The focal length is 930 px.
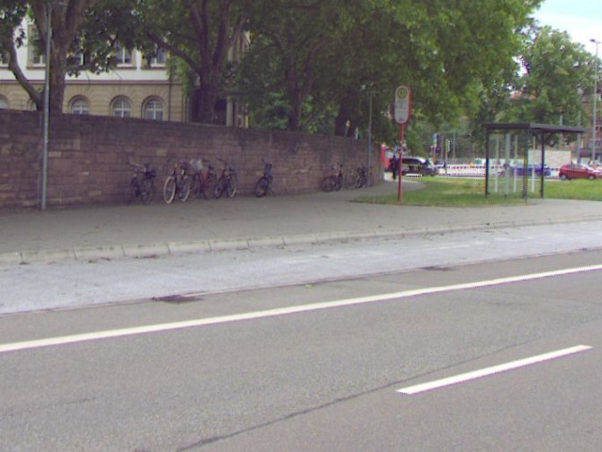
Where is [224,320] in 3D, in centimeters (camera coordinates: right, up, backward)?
(-79, -93, -957)

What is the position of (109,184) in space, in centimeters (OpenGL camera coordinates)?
(-485, 100, -2323)

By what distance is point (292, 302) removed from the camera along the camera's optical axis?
11.2m

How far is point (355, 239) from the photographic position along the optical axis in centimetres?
1960

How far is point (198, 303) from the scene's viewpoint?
433 inches

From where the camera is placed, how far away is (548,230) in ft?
78.5

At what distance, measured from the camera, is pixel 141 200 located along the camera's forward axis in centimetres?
2467

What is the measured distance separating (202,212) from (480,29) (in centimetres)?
1432

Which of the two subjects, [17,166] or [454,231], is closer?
[17,166]

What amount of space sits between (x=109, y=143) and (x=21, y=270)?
35.7 feet

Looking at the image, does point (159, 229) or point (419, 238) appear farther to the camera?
point (419, 238)

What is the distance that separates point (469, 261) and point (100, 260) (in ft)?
21.4

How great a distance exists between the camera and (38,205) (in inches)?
813

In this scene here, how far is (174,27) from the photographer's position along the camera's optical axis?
1364 inches

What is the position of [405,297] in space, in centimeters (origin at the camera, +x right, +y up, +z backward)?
(121, -83, -1195)

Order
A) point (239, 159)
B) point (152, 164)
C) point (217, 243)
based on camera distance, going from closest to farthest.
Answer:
point (217, 243) → point (152, 164) → point (239, 159)

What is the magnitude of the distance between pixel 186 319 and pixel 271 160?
928 inches

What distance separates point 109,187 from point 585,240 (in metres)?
11.0

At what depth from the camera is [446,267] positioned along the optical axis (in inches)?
624

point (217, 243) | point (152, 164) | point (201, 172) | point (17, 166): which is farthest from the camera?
point (201, 172)

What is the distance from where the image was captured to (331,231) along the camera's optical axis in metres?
19.2

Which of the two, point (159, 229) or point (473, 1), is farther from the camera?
point (473, 1)

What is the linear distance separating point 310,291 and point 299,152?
77.9 feet
